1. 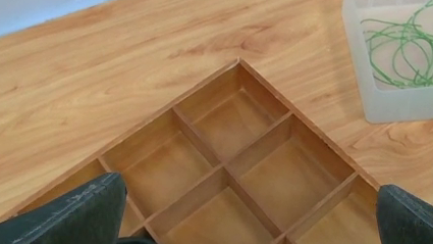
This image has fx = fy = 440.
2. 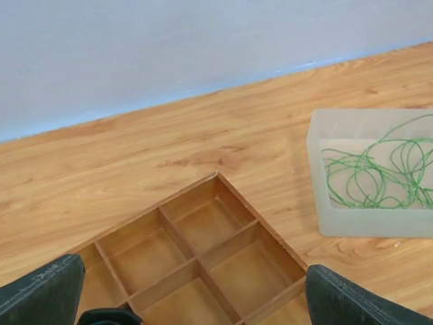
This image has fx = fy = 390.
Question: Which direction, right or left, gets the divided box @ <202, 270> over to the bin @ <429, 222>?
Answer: right

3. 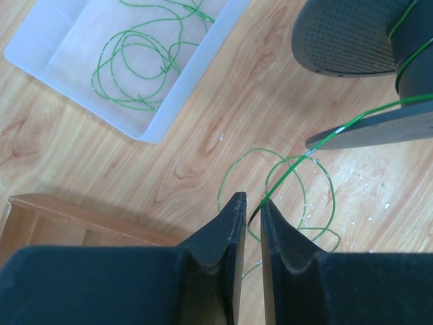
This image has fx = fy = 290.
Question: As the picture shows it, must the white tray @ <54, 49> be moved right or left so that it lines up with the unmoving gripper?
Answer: right

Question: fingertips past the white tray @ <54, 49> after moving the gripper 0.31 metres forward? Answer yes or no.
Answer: yes

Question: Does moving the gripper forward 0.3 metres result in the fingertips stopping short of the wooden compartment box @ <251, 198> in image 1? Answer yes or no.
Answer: no

